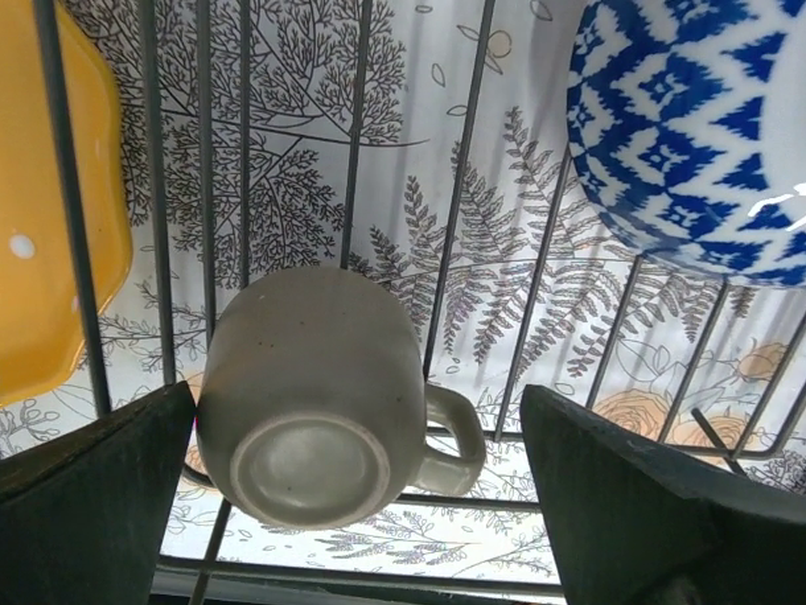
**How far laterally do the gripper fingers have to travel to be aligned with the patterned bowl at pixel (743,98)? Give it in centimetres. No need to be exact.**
right 8 centimetres

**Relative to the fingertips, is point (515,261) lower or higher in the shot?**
higher

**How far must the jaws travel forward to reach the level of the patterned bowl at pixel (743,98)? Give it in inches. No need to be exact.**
1 inch

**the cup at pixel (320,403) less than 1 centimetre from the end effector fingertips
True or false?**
false

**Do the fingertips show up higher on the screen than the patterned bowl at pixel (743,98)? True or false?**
false

